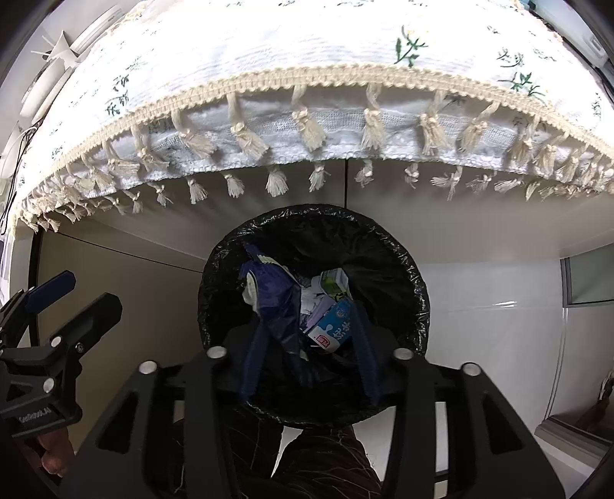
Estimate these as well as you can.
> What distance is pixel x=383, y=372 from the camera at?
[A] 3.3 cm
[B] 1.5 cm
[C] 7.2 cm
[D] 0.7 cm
C
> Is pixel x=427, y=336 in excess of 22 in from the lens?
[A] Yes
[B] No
B
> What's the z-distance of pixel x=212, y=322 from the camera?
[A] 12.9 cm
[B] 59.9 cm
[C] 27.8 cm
C
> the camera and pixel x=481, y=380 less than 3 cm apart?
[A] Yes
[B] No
B
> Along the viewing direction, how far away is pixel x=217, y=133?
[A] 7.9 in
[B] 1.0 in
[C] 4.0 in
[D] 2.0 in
C
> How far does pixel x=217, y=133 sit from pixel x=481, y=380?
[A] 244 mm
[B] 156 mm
B
